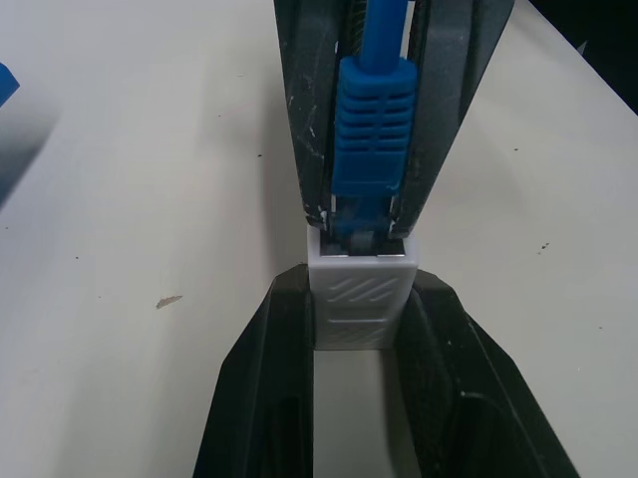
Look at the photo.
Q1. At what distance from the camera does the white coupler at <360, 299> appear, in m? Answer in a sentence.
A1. In camera coordinates, the white coupler at <360, 299> has a depth of 0.079m.

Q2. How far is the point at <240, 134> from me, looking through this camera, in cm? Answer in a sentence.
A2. The depth of the point at <240, 134> is 15.1cm.

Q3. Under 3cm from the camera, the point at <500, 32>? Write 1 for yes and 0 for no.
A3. 0

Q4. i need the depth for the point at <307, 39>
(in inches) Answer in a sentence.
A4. The range from the camera to the point at <307, 39> is 2.3in.

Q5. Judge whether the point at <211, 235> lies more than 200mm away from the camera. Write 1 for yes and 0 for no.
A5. 0

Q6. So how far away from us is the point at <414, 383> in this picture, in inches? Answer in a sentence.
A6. The point at <414, 383> is at a depth of 2.9in.

